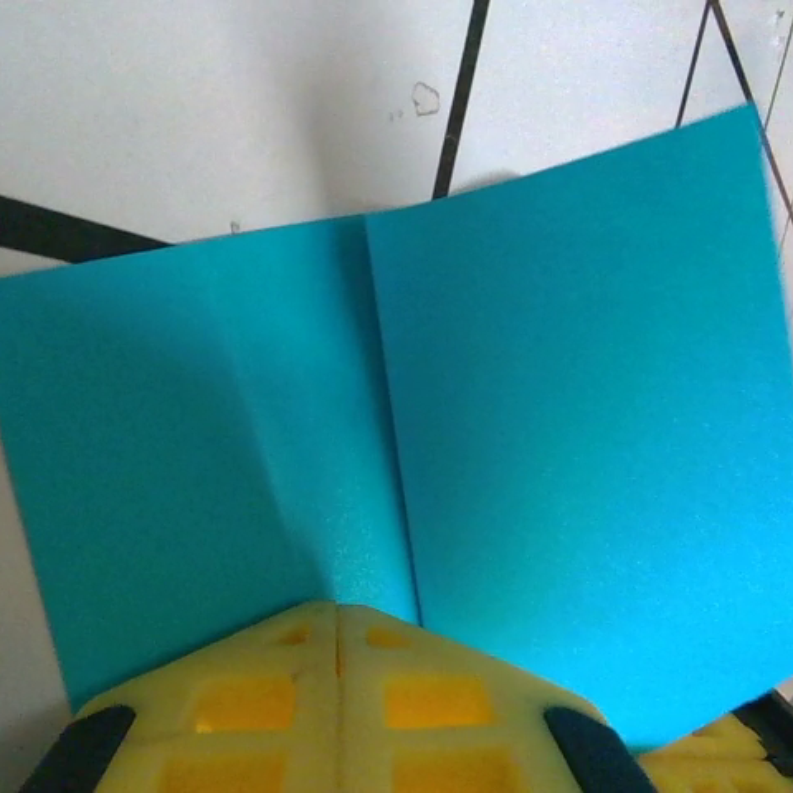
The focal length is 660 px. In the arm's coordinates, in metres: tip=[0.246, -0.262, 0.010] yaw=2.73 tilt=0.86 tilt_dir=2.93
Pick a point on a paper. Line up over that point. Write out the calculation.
Paper: at (570, 430)
Where the gripper would land: (315, 630)
Error right in the image ≈ 0.017 m
Error up in the image ≈ 0.033 m
Image right, in the arm's axes = (cos(yaw), sin(yaw)) = (cos(2.73), sin(2.73)) = (-0.916, 0.400)
Image up, in the arm's axes = (-sin(yaw), cos(yaw)) = (-0.400, -0.916)
Move = error right × image right + error up × image up = 0.017 × (-0.916, 0.400) + 0.033 × (-0.400, -0.916) = (-0.029, -0.023) m
Goal = tip + move = (0.246, -0.262) + (-0.029, -0.023) = (0.217, -0.285) m
Length of the move = √((-0.029)² + (-0.023)²) = 0.037 m
Lined up before the move (within 0.02 m)? 0.037 ≥ 0.02, so no
